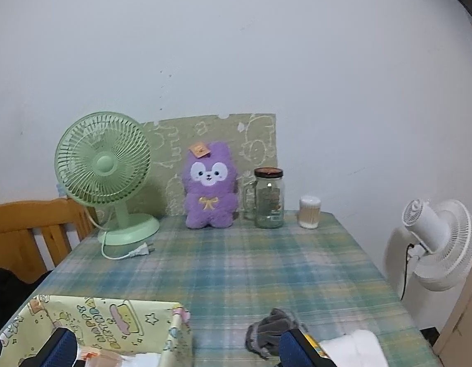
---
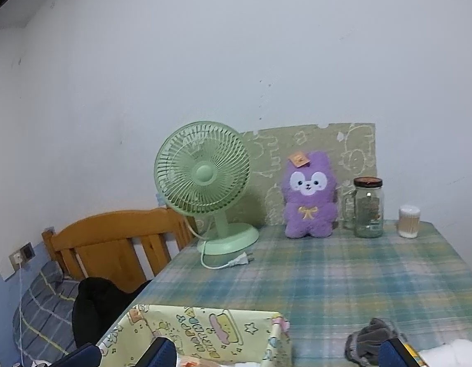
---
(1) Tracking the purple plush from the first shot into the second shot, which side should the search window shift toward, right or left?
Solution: right
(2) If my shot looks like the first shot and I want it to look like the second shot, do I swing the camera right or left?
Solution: left
